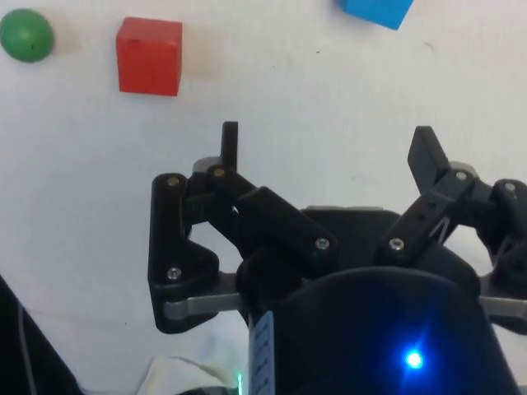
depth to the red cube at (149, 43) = 415 mm
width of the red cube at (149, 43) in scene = 54 mm
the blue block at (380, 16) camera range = 406 mm
